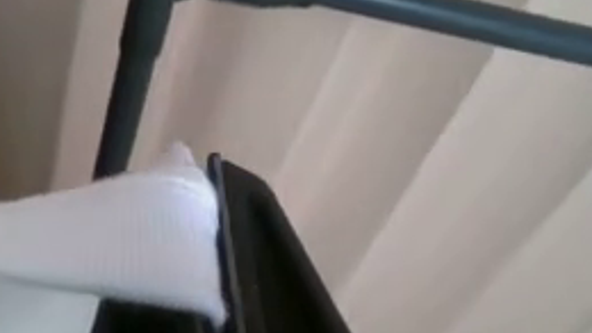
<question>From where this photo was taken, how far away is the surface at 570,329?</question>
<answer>1.101 m</answer>
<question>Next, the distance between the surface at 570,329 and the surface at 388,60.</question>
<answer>0.563 m</answer>
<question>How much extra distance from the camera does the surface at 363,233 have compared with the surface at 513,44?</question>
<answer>0.528 m</answer>
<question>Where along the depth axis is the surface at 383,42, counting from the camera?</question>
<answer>0.727 m</answer>
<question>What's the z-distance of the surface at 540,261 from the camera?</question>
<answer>0.986 m</answer>
